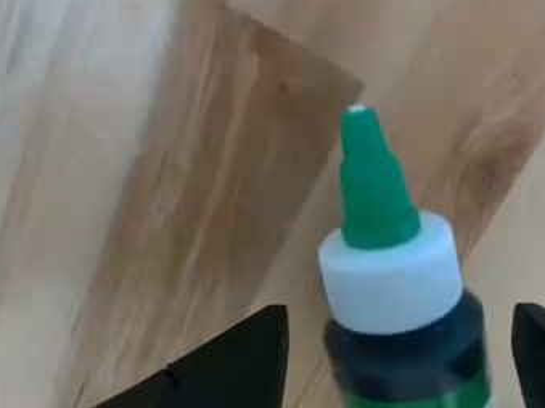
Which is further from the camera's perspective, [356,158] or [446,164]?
[446,164]

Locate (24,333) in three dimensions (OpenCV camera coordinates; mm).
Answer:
(-54, 29, 122)

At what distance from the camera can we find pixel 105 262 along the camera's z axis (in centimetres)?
11.9

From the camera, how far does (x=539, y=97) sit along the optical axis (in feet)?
0.378

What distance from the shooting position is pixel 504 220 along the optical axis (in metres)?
0.124

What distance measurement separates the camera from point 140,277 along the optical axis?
4.75 inches

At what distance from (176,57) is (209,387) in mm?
66

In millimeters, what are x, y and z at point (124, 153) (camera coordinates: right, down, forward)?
(-29, -10, 112)

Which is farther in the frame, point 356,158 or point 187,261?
point 187,261

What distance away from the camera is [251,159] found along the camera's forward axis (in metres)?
0.115

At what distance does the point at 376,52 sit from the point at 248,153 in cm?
3.5

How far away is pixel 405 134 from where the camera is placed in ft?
0.379

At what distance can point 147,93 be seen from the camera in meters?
0.109

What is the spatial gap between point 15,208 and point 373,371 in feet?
0.258

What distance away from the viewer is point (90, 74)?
0.353ft

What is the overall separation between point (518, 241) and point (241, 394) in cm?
8.6

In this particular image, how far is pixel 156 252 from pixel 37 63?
43 mm

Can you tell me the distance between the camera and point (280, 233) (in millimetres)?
120

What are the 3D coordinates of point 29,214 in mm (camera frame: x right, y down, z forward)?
(-49, 2, 115)

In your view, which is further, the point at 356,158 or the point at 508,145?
the point at 508,145

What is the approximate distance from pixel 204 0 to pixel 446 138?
0.192ft
